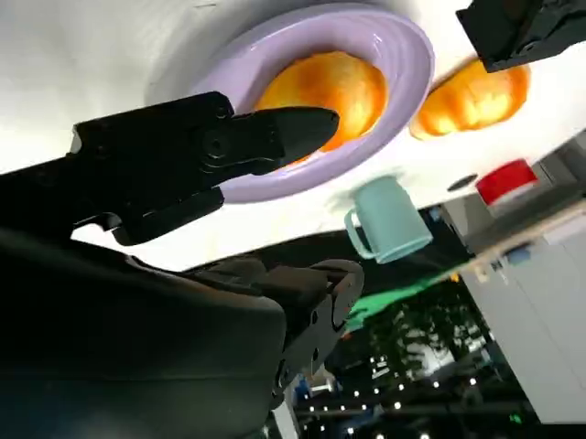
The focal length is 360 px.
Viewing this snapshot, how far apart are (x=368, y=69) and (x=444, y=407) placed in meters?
4.694

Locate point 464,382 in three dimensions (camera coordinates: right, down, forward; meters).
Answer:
(1.905, 1.783, 3.958)

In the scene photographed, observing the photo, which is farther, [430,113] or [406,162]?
[406,162]

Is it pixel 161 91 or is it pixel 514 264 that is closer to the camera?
pixel 161 91

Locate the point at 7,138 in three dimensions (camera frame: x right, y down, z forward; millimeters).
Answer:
(-161, -48, 201)

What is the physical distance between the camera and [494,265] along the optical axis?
2.205 meters

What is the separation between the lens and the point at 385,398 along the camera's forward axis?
4.282m

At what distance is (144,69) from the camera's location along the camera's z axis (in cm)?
19.0

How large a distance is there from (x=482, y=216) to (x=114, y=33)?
83.67 inches

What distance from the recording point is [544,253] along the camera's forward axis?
1894 mm

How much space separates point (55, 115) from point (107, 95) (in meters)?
0.031

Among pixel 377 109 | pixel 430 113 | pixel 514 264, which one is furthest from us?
pixel 514 264

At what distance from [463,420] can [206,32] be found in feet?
15.816

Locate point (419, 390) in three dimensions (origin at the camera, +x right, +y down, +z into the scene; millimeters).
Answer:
(1477, 1969, 4163)

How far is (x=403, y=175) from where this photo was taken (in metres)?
0.493

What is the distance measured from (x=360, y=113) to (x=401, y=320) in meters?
4.077

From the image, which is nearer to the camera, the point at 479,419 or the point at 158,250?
the point at 158,250

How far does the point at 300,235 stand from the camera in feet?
1.866

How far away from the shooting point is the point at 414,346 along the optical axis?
12.690ft

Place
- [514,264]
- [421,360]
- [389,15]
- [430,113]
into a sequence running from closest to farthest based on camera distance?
1. [389,15]
2. [430,113]
3. [514,264]
4. [421,360]

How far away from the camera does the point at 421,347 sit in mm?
3841

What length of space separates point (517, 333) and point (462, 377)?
212.9cm

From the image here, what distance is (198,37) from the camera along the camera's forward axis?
0.604ft
